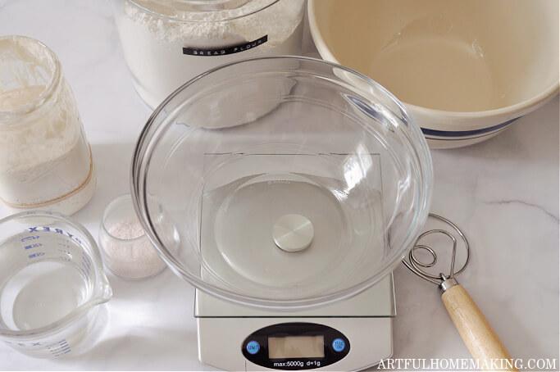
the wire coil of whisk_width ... 0.05 metres.
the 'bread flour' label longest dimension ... 0.07 metres.
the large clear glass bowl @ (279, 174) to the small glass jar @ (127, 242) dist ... 0.14 metres.
